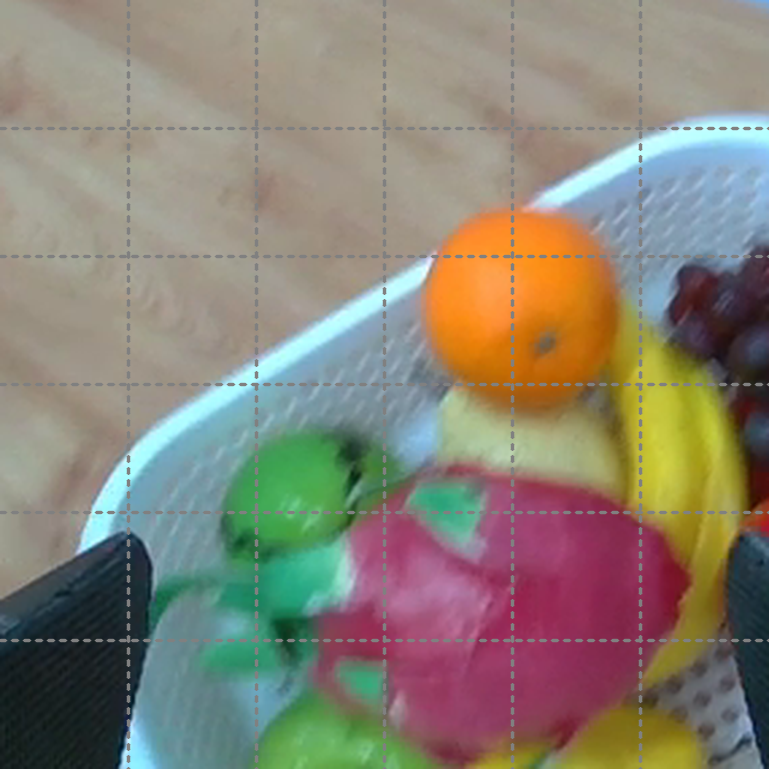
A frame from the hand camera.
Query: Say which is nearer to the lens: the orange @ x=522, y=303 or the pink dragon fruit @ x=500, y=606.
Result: the pink dragon fruit
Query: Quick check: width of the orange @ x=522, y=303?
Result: 7.1cm
